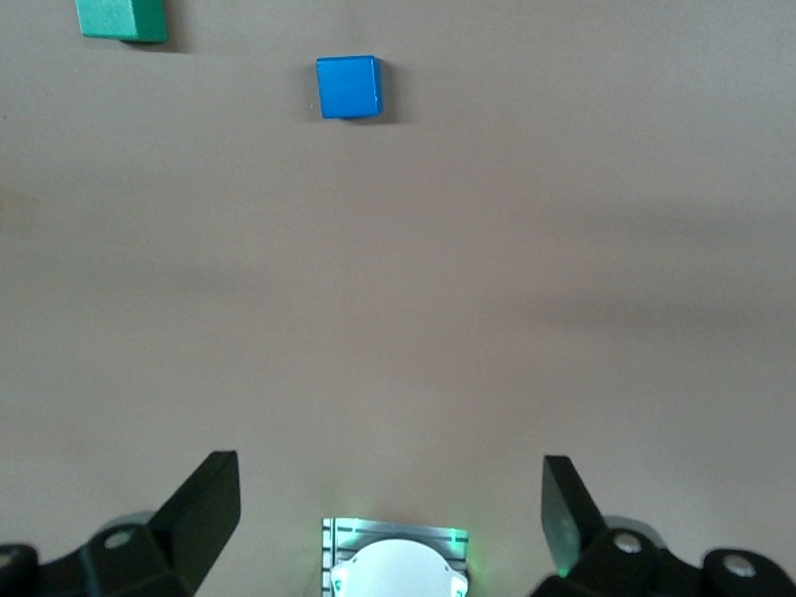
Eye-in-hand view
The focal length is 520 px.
In its own frame, the gripper should go toward the deep-blue cube at (349, 79) by 57 millimetres left and 197 millimetres up.
Moving straight along its axis, the tool tip reaches the level of the deep-blue cube at (349, 79) after 305 millimetres.
